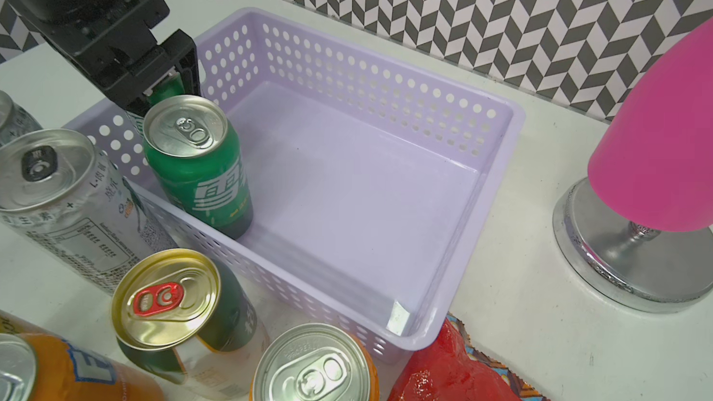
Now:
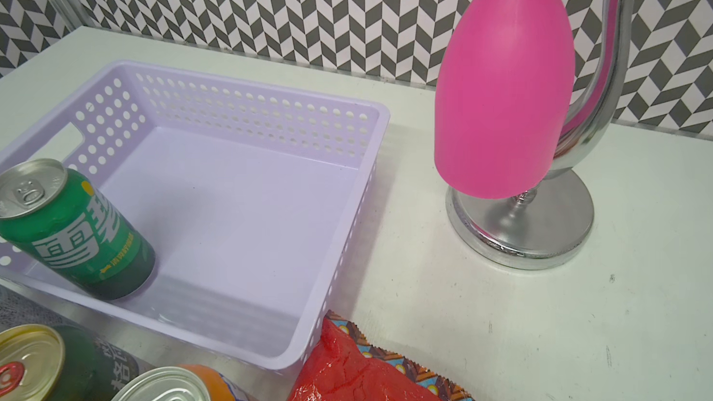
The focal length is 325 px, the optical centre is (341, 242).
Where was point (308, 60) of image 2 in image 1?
[416, 44]
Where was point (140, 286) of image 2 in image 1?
[243, 236]
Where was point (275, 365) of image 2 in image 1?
[406, 345]
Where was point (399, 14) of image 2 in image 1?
[531, 13]
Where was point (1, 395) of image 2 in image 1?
[162, 312]
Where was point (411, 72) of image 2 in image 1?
[524, 76]
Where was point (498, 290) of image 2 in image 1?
[603, 323]
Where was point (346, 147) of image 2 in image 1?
[461, 141]
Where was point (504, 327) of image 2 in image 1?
[607, 363]
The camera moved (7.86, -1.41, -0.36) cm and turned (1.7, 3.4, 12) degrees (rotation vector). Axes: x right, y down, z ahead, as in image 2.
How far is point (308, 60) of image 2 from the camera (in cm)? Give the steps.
In image 1: (416, 44)
Lens distortion: small, but non-square pixels can throw off triangulation
Estimated depth ≈ 51.7 cm
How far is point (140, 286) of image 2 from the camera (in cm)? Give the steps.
In image 1: (243, 236)
Lens distortion: small
Without the rotation = (243, 236) rotated by (-1.7, -3.4, -12) degrees = (224, 269)
Disparity in x = 224 - 140 = 84 px
Pixels from centre = 224 - 341 = -117 px
Depth = (focal length · move right - pixels from centre · move ahead) / disparity = (325 · 7.86 - (-117) · (-0.36)) / 84 = (2554.5 - 42.12) / 84 = 2512.38 / 84 = 29.9 cm
